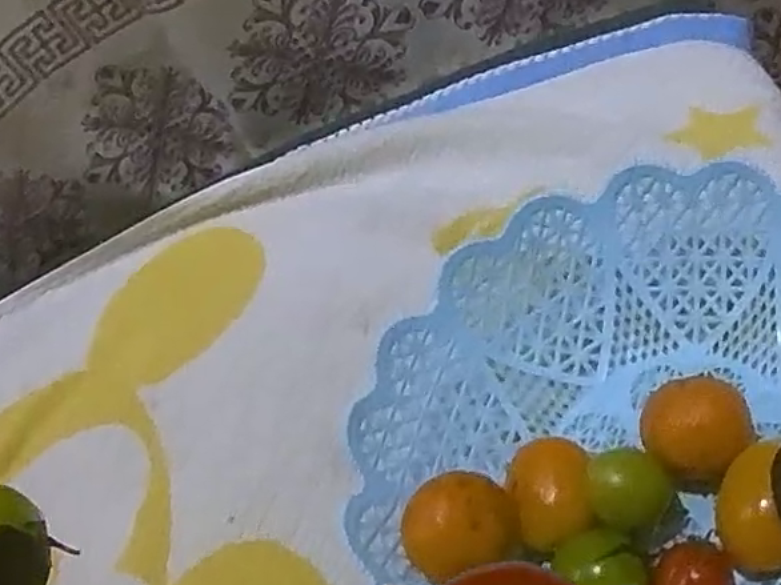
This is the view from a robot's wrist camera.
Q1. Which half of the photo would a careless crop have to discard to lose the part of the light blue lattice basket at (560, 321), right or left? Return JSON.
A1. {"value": "right"}

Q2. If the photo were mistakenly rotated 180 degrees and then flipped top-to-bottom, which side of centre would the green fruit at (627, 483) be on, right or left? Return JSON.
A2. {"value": "left"}

